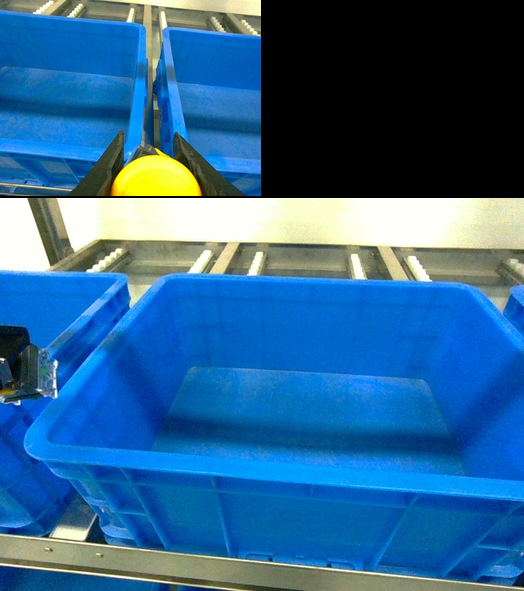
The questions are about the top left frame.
depth excess of the spot at pixel <30, 170> over the yellow button at <157, 177> (centimetres): 15.6
depth excess of the spot at pixel <19, 42> over the spot at pixel <136, 134> (centimetres): 23.2
depth excess of the spot at pixel <152, 17> over the spot at pixel <216, 61> (centimetres): 44.8
depth excess of the spot at pixel <32, 63> over the spot at pixel <132, 157> (centimetres): 37.4
